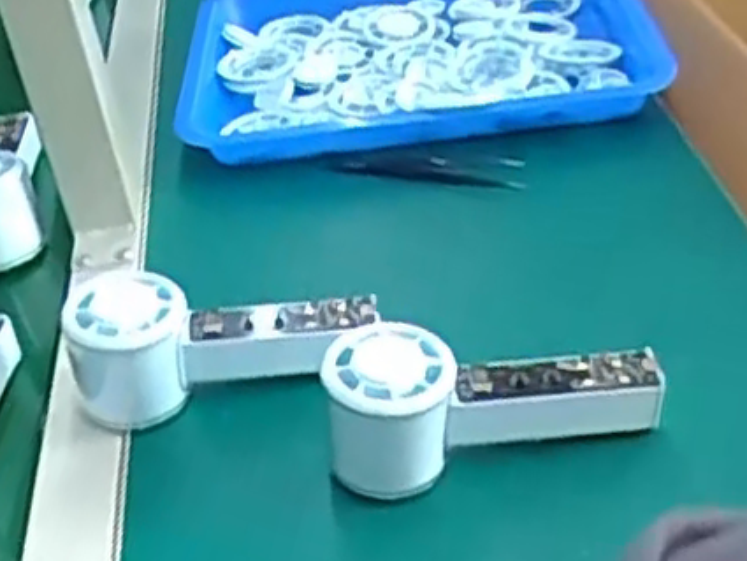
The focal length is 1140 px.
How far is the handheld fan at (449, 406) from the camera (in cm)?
51.6
